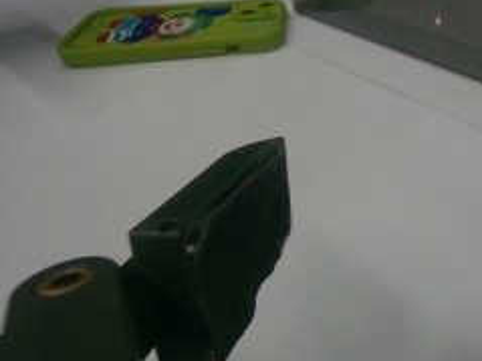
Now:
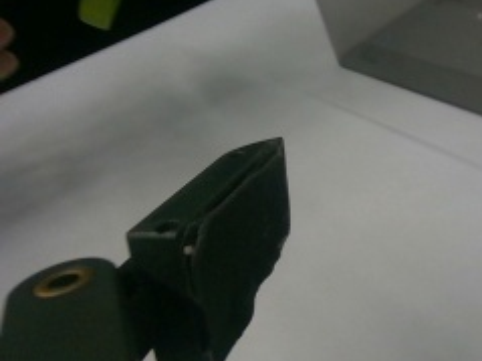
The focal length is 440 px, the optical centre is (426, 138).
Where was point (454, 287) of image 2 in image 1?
[395, 202]
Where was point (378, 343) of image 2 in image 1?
[313, 247]
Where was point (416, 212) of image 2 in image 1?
[362, 139]
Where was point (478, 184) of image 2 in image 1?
[427, 120]
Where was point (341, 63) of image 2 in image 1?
[298, 10]
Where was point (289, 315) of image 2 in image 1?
hidden
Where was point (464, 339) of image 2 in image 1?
[402, 246]
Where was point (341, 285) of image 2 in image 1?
hidden
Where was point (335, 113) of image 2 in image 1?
[287, 52]
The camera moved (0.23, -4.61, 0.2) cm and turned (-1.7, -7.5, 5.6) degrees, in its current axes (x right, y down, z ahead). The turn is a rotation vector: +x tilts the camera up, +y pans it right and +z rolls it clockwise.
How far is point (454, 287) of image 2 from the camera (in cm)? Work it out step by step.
Same point in image 1: (395, 202)
Lens distortion: small
With the camera's turn undone = (395, 202) rotated by (1.7, 7.5, -5.6) degrees = (458, 189)
Disparity in y = 189 - 287 = -98 px
Pixels from centre = 189 - 138 = 51 px
Depth = (focal length · move down - pixels from centre · move ahead) / disparity = (440 · (-4.61) - 51 · 0.2) / (-98) = (-2028.4 - 10.2) / (-98) = -2038.6 / (-98) = 20.8 cm
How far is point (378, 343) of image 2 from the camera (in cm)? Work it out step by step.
Same point in image 1: (313, 247)
Lens distortion: small
With the camera's turn undone = (313, 247) rotated by (1.7, 7.5, -5.6) degrees = (383, 238)
Disparity in y = 238 - 343 = -105 px
Pixels from centre = 238 - 138 = 100 px
Depth = (focal length · move down - pixels from centre · move ahead) / disparity = (440 · (-4.61) - 100 · 0.2) / (-105) = (-2028.4 - 20) / (-105) = -2048.4 / (-105) = 19.5 cm
